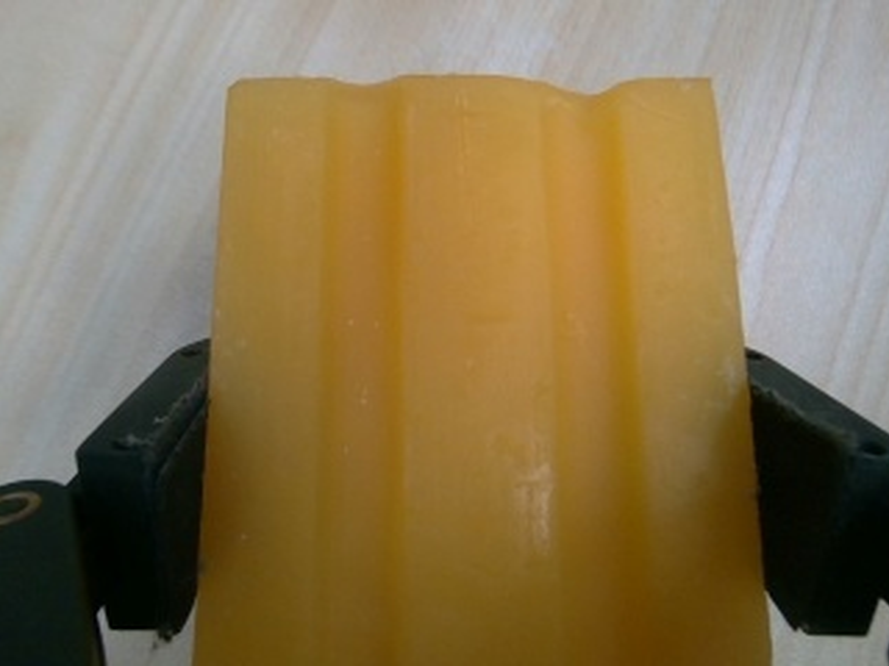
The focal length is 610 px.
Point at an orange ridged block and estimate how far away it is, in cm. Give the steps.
Pixel: (473, 403)
Edge pixels: (212, 370), (745, 370)
Size in the image = 745 − 212 = 533 px
Real size ≈ 6.7 cm
Distance from the camera = focal length × real size ÷ size in the image = 610 × 6.7 ÷ 533 = 7.7 cm
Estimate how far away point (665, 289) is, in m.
0.076
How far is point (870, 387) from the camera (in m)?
0.121
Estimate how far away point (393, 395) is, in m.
0.074
